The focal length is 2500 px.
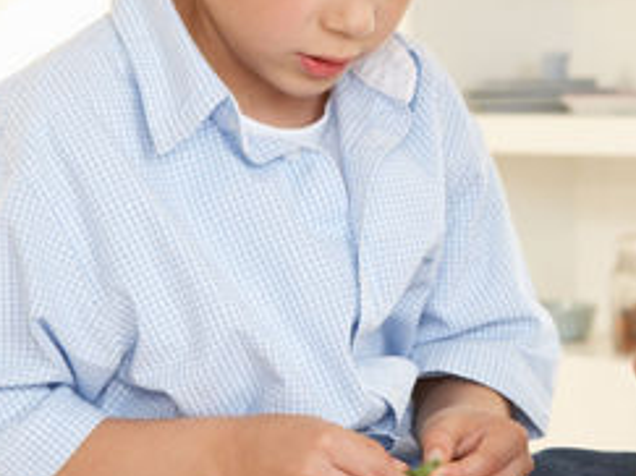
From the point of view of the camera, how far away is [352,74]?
161 centimetres

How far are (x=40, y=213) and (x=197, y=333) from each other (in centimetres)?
12

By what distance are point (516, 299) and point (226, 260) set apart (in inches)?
10.3

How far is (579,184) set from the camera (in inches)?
154

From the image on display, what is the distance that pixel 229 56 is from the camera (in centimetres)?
159

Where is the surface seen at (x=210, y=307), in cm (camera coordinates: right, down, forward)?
(-6, 4, 149)

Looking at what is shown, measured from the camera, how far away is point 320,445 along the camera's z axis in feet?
4.41

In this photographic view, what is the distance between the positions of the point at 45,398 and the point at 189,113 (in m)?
0.19

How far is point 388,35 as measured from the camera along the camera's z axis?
1.57 m

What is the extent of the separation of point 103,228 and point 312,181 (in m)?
0.16

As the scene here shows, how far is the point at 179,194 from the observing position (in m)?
1.52

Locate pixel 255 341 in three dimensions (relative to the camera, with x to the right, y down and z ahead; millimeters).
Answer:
(-38, 61, 1489)

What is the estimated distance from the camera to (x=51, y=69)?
60.7 inches

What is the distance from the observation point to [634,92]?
11.8 ft

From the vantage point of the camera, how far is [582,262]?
394cm

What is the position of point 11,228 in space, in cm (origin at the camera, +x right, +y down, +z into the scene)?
(-18, 0, 147)
